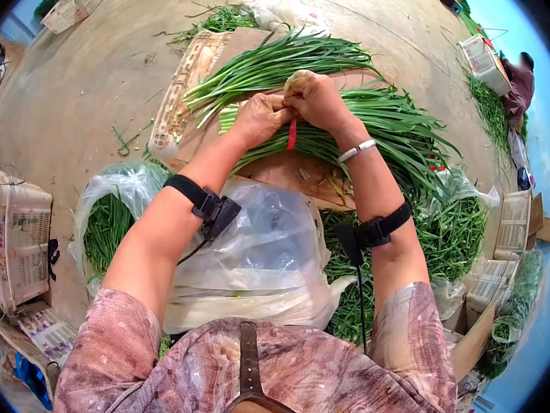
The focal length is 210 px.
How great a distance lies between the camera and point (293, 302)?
0.340 metres

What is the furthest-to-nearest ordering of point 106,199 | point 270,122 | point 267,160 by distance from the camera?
point 106,199, point 267,160, point 270,122

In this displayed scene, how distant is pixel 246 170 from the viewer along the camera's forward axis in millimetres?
398

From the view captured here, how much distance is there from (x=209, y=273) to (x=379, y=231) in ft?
0.883

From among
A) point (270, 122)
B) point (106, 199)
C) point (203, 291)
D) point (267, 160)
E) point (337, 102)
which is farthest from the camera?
point (106, 199)

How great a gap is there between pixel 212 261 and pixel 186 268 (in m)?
0.060

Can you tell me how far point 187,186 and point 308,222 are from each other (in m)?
0.221

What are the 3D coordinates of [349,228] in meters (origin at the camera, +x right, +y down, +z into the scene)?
(0.110, 0.032, 0.295)

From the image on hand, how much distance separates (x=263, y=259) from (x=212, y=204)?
0.472 feet

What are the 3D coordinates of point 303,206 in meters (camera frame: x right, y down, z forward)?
(0.052, 0.000, 0.384)

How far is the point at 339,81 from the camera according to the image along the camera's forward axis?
422mm

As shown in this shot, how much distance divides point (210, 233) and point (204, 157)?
110 millimetres

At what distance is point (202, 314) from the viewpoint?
32.2 cm

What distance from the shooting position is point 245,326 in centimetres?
24.1

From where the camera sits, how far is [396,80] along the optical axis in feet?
2.824

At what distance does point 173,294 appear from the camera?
13.80 inches

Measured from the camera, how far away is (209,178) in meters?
0.255

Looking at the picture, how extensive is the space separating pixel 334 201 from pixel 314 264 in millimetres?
134

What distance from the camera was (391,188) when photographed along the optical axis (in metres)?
0.249

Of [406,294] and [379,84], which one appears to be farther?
[379,84]

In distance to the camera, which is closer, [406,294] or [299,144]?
[406,294]

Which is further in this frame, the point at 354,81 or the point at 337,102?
the point at 354,81

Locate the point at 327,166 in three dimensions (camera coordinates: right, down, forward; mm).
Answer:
(105, -80, 405)
